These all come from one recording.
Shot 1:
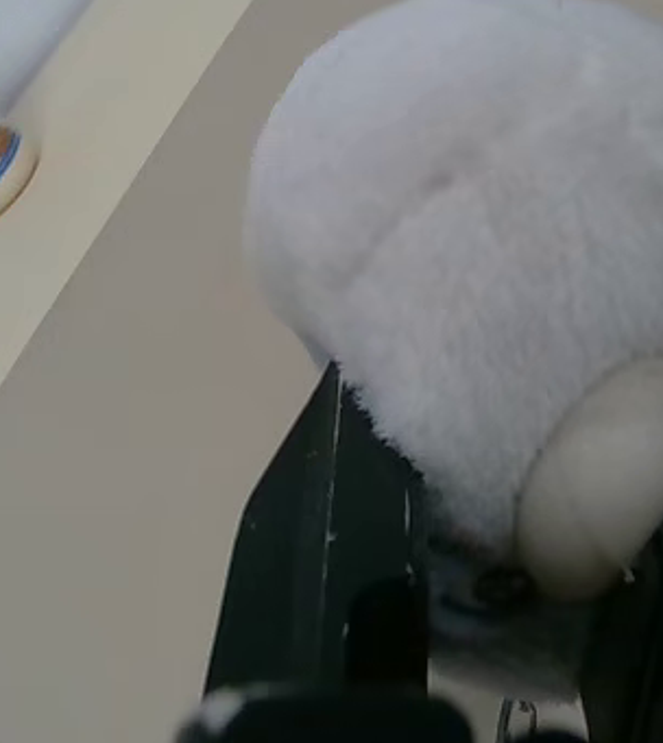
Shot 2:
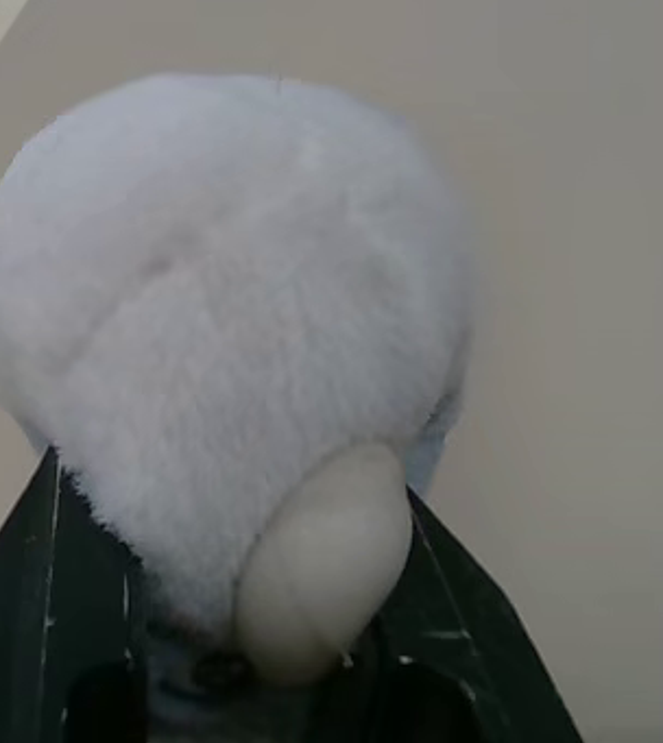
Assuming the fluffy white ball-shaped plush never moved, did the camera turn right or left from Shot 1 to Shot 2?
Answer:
Right
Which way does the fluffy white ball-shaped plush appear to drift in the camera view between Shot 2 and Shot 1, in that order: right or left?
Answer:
Right
